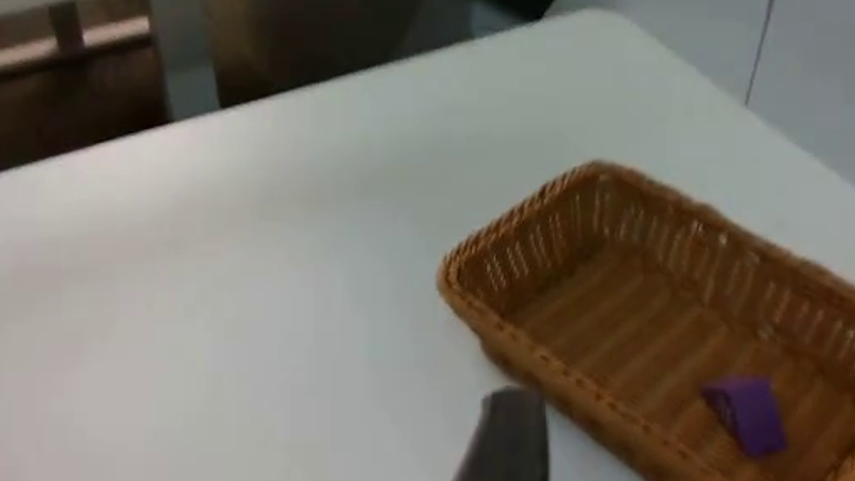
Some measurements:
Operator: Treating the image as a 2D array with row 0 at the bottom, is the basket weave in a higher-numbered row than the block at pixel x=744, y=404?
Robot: yes
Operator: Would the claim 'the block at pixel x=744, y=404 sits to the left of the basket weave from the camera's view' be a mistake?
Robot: yes
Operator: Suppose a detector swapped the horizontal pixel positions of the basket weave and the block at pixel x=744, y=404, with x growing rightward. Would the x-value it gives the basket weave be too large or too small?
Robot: too large
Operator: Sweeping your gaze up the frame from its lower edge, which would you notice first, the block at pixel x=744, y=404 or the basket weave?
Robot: the block
